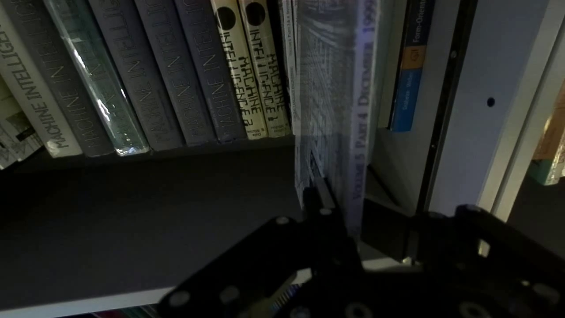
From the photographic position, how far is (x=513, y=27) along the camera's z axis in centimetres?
22.4

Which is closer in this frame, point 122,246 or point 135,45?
point 135,45

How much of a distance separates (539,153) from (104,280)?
1.871ft

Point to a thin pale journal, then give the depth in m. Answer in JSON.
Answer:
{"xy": [360, 132], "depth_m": 0.104}

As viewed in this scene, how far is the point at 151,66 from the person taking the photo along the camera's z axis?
34.4cm

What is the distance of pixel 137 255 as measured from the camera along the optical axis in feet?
1.237

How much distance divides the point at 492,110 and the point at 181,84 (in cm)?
31.6

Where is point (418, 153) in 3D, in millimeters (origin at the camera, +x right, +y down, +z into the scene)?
(168, -7, 363)

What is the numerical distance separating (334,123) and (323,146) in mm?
27

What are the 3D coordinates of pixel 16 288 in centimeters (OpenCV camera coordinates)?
(-29.7, 14.7, 34.4)

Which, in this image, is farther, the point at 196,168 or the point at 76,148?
the point at 196,168

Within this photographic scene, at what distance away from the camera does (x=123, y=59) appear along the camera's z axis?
33.4cm

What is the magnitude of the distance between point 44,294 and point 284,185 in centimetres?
32.6

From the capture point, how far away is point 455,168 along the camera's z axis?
303 mm

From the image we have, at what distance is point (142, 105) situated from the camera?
0.362 meters

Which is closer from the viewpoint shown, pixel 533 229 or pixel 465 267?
pixel 465 267

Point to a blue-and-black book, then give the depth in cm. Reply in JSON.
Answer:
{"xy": [405, 87], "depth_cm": 34.5}

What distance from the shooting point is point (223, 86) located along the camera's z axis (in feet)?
1.206

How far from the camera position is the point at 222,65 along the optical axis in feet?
1.167
